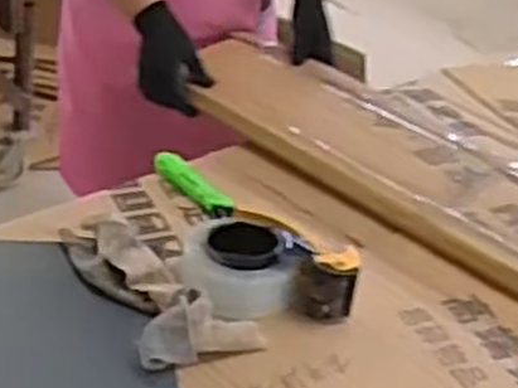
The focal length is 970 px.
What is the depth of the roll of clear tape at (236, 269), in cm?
100.5
